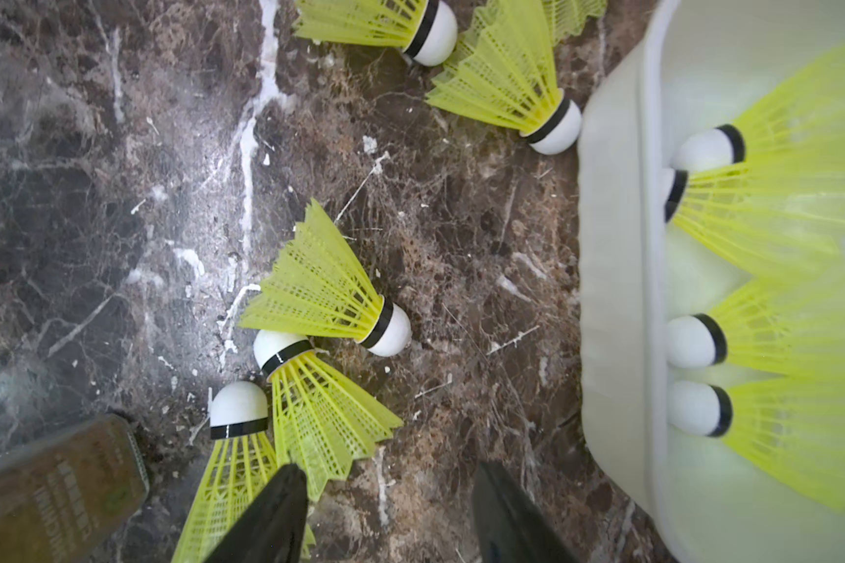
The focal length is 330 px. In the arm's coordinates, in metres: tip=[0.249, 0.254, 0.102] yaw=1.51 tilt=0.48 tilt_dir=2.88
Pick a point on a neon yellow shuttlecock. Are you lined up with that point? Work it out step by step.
Neon yellow shuttlecock: at (331, 421)
Where the gripper would land: (379, 410)
Gap right in the picture ≈ -0.021 m
Gap up in the picture ≈ -0.001 m
Picture right, in the arm's axes = (cos(yaw), sin(yaw)) = (cos(1.51), sin(1.51)) = (0.061, 0.998)
Picture up, in the arm's axes = (-sin(yaw), cos(yaw)) = (-0.998, 0.061)
Move = gap right * picture right + gap up * picture up = -0.021 * (0.061, 0.998) + (-0.001) * (-0.998, 0.061) = (0.000, -0.021) m
Target = tip + move = (0.249, 0.254) + (0.000, -0.021) = (0.249, 0.233) m
Length of the move = sqrt(0.000^2 + (-0.021)^2) = 0.021 m
Lined up (within 0.02 m)? 0.021 >= 0.02, so no
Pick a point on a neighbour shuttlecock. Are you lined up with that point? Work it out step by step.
Neighbour shuttlecock: at (752, 414)
Where the gripper would land: (379, 410)
Gap right in the picture ≈ 0.193 m
Gap up in the picture ≈ -0.006 m
Picture right, in the arm's axes = (cos(yaw), sin(yaw)) = (cos(1.51), sin(1.51)) = (0.061, 0.998)
Picture up, in the arm's axes = (-sin(yaw), cos(yaw)) = (-0.998, 0.061)
Move = gap right * picture right + gap up * picture up = 0.193 * (0.061, 0.998) + (-0.006) * (-0.998, 0.061) = (0.018, 0.192) m
Target = tip + move = (0.249, 0.254) + (0.018, 0.192) = (0.267, 0.446) m
Length of the move = sqrt(0.018^2 + 0.192^2) = 0.193 m
Lined up (within 0.02 m)? 0.193 >= 0.02, so no
